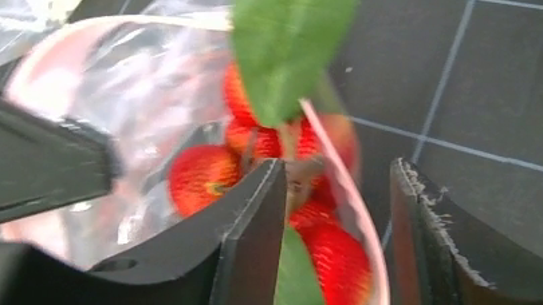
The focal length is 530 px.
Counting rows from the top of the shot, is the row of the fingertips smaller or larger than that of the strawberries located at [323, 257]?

Smaller.

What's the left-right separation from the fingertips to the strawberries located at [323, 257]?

Left 0.5 cm.

